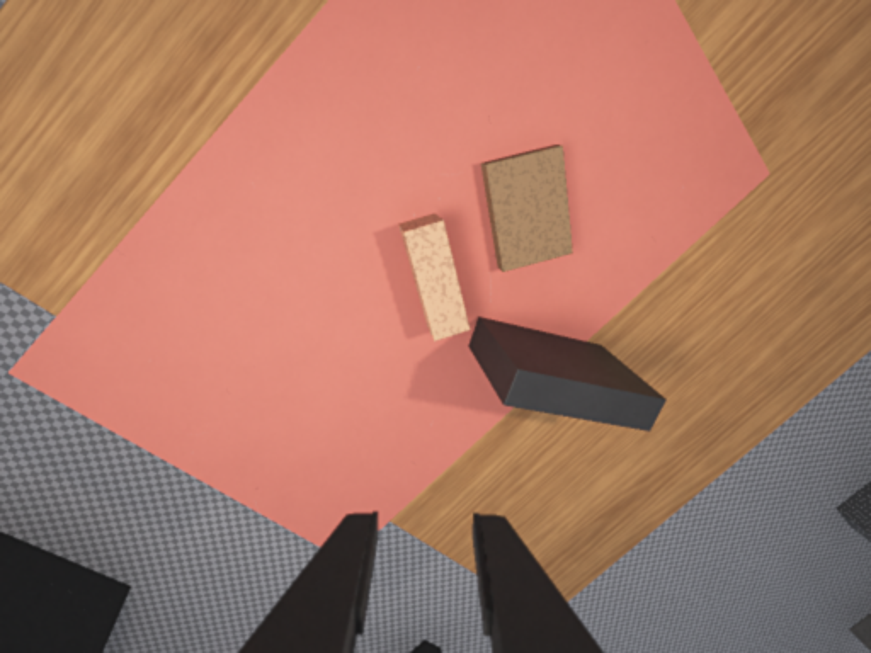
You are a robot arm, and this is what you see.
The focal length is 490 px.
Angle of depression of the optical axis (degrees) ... 65
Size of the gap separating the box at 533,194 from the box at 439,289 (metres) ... 0.043
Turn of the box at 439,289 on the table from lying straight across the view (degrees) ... 76
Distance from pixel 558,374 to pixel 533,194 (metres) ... 0.151
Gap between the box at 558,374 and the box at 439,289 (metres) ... 0.017
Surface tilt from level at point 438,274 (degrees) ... 0
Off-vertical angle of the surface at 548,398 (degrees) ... 90
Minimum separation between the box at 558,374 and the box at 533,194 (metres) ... 0.049
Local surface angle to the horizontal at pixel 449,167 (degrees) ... 0
